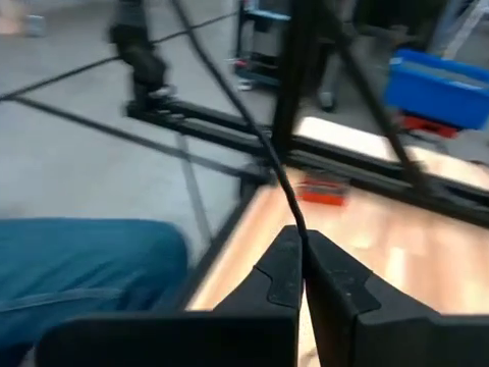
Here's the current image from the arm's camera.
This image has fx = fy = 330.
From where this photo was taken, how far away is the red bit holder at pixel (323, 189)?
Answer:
It's 0.457m away.
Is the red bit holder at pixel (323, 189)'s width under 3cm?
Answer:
no
